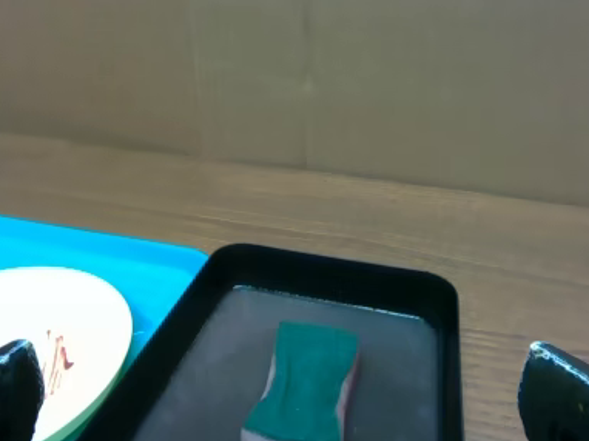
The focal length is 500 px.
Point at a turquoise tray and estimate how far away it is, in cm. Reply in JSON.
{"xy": [150, 269], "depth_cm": 44.4}
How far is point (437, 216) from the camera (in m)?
0.541
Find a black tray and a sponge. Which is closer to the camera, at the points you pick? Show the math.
Black tray: pixel (170, 415), depth ≈ 30.4 cm
Sponge: pixel (293, 424), depth ≈ 26.9 cm
Compare the depths: 26.9 < 30.4
Closer: sponge
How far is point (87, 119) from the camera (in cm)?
74.9
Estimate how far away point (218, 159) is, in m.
0.687
